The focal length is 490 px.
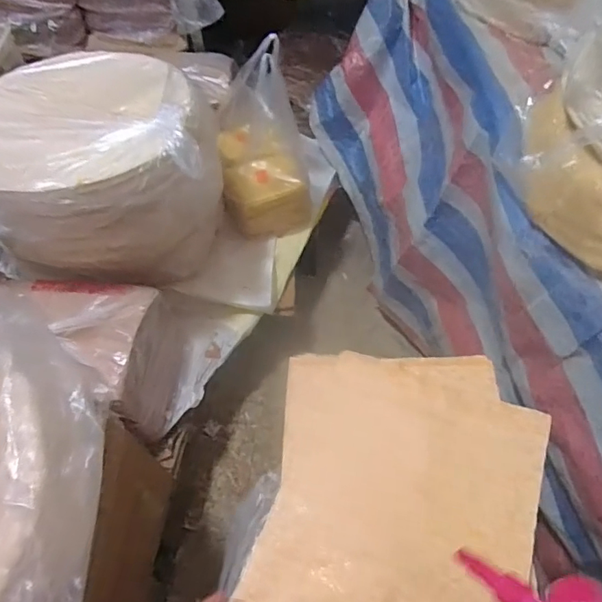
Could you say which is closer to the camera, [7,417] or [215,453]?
[7,417]

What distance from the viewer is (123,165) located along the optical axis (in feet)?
3.25

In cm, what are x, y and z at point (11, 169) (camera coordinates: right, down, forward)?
(-57.6, -26.1, 98.5)

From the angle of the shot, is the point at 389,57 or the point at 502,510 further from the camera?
the point at 389,57

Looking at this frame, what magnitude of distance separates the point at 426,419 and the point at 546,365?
1.183ft

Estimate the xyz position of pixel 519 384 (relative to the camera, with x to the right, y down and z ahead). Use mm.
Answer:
(423, 161, 958)

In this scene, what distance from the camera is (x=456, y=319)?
48.84 inches

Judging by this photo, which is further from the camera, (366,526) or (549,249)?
(549,249)

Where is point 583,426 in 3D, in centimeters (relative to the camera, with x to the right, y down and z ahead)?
(45.7, 20.3, 80.1)

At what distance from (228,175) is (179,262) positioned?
0.29 meters

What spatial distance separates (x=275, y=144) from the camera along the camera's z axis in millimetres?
1363

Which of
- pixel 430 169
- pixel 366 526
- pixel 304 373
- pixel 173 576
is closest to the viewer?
pixel 366 526

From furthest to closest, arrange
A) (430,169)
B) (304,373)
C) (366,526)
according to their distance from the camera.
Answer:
1. (430,169)
2. (304,373)
3. (366,526)

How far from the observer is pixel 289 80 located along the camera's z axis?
1.85 meters

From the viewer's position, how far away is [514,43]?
1129 mm

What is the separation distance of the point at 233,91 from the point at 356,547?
4.047 feet

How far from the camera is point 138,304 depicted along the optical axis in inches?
43.75

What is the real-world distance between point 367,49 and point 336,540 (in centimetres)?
148.3

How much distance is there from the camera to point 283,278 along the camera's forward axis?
1456 mm

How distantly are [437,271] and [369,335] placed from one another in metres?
0.40

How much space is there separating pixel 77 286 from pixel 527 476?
1075mm

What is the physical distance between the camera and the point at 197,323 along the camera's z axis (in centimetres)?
132.7

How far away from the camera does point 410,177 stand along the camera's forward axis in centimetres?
143.7
